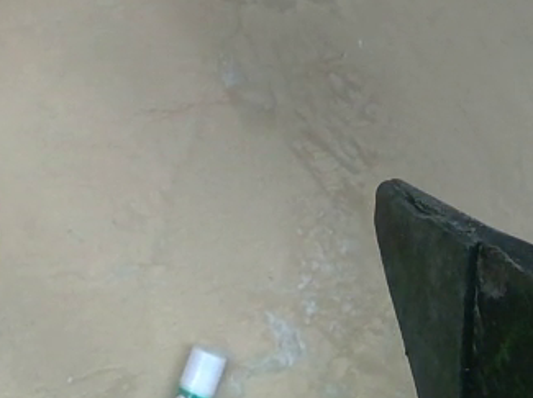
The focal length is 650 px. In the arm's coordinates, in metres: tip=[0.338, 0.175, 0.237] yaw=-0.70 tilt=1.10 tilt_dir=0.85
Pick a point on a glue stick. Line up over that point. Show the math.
Glue stick: at (202, 372)
Where the gripper would land: (165, 230)
Offset right in the image ≈ 0.019 m
Offset up in the image ≈ -0.075 m
Image right, in the arm's axes = (cos(yaw), sin(yaw)) = (cos(-0.70), sin(-0.70)) = (0.765, -0.644)
Image up, in the arm's axes = (-sin(yaw), cos(yaw)) = (0.644, 0.765)
Move = offset right * image right + offset up * image up = 0.019 * (0.765, -0.644) + (-0.075) * (0.644, 0.765) = (-0.034, -0.070) m
New position = tip + move = (0.338, 0.175) + (-0.034, -0.070) = (0.304, 0.105) m
Length of the move = sqrt((-0.034)^2 + (-0.070)^2) = 0.078 m
Lined up before moving (within 0.02 m)? 0.078 >= 0.02, so no
